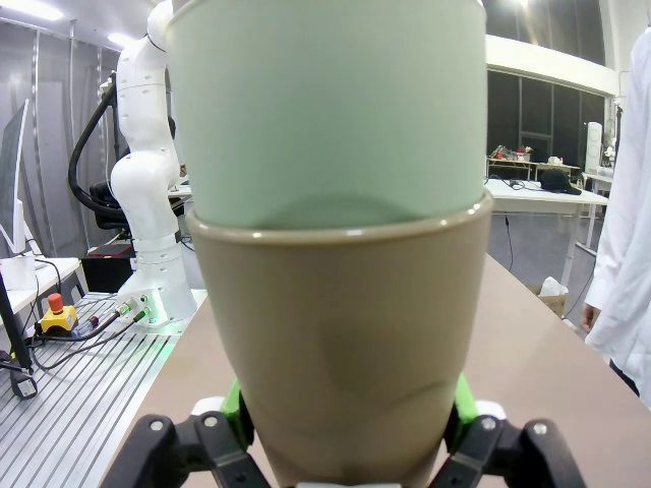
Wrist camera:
- the spot at pixel <398, 326> observed depth (centimeters): 6.8
- the spot at pixel <149, 306> distance to camera (centimeters): 76.7
- the spot at pixel <154, 470> z-depth (centimeters): 7.3
- distance between the spot at pixel <149, 306> and the spot at pixel <557, 365> (centimeters): 80.4
- the spot at pixel <557, 365> camera depth (centimeters): 40.3
- the spot at pixel <39, 214> z distance from camera (centimeters): 297.9
